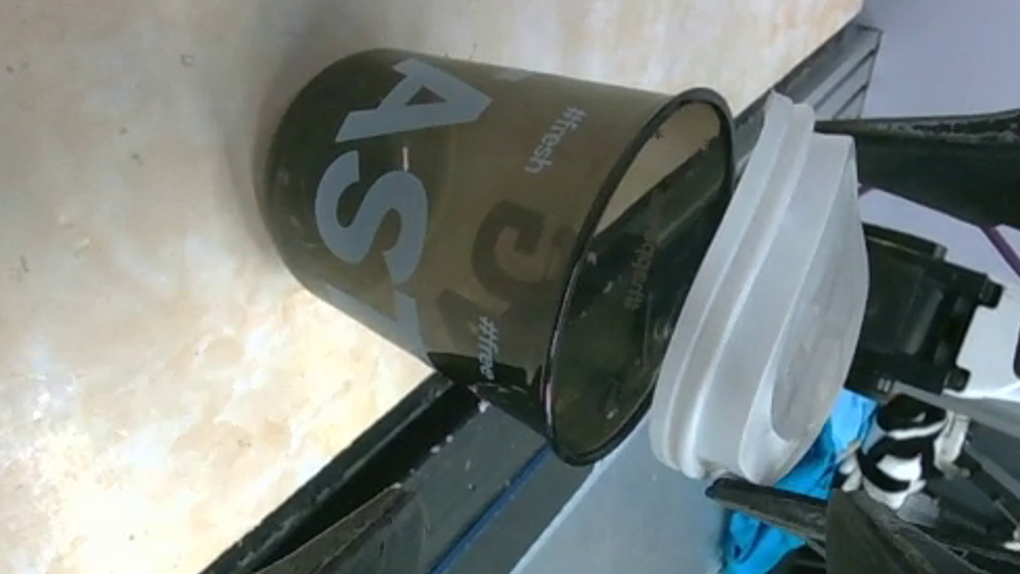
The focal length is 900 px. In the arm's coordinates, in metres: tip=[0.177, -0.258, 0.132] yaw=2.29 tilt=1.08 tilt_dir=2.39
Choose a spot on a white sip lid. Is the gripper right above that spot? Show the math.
White sip lid: at (764, 343)
Spot straight below the gripper: (115, 288)
Offset right in the picture ≈ 0.036 m
Offset up in the picture ≈ 0.011 m, ignoring height (the point only appears below the landing spot because of the viewpoint)
Picture right, in the arm's axes = (cos(yaw), sin(yaw)) = (cos(2.29), sin(2.29)) = (-0.659, 0.752)
Picture up, in the arm's axes = (-sin(yaw), cos(yaw)) = (-0.752, -0.659)
Move = offset right × picture right + offset up × picture up = 0.036 × (-0.659, 0.752) + 0.011 × (-0.752, -0.659) = (-0.032, 0.020) m
New position = tip + move = (0.177, -0.258) + (-0.032, 0.020) = (0.145, -0.238) m
Length of the move = √((-0.032)² + 0.020²) = 0.038 m
Lined up (within 0.02 m)? 0.038 ≥ 0.02, so no
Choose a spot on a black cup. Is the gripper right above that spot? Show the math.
Black cup: at (493, 197)
Spot straight below the gripper: (115, 288)
Offset right in the picture ≈ 0.037 m
Offset up in the picture ≈ 0.023 m
Picture right, in the arm's axes = (cos(yaw), sin(yaw)) = (cos(2.29), sin(2.29)) = (-0.659, 0.752)
Picture up, in the arm's axes = (-sin(yaw), cos(yaw)) = (-0.752, -0.659)
Move = offset right × picture right + offset up × picture up = 0.037 × (-0.659, 0.752) + 0.023 × (-0.752, -0.659) = (-0.042, 0.013) m
New position = tip + move = (0.177, -0.258) + (-0.042, 0.013) = (0.135, -0.245) m
Length of the move = √((-0.042)² + 0.013²) = 0.044 m
Lined up (within 0.02 m)? 0.044 ≥ 0.02, so no
